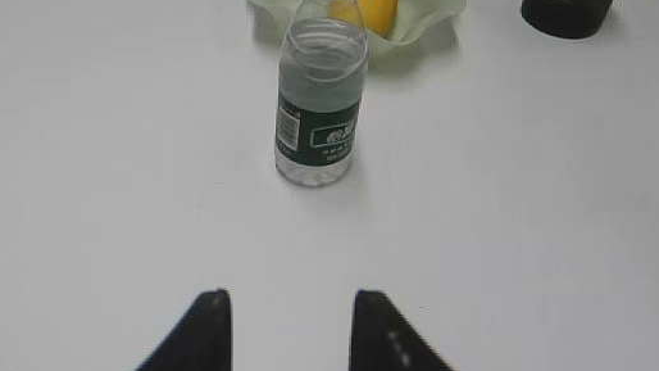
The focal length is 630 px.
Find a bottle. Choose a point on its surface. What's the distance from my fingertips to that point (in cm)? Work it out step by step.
Where the fingertips would meet: pixel (290, 355), depth ≈ 12.0 cm
Bottle: pixel (322, 68), depth ≈ 39.2 cm
Ahead = object depth − fingertip depth = 39.2 − 12.0 = 27.2 cm
Right of the fingertips ≈ 2.6 cm
Down from the fingertips ≈ -9.8 cm
Total distance = √(ahead² + right² + down²) = √(27.2² + 2.6² + (-9.8)²) = 29.0 cm
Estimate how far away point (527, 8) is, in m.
0.627
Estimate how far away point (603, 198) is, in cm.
47.0
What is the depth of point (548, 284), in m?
0.417
